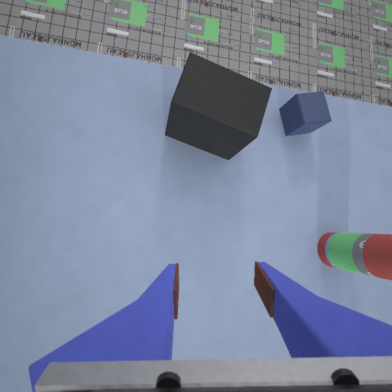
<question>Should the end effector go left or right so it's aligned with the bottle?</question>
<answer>right</answer>
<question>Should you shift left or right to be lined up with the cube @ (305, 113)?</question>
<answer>right</answer>
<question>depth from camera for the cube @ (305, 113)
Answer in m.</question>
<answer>0.300</answer>
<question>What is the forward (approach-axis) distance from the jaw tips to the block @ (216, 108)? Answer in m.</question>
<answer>0.146</answer>
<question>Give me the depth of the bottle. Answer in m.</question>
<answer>0.240</answer>
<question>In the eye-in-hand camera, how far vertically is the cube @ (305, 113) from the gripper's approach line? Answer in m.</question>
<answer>up: 0.103</answer>
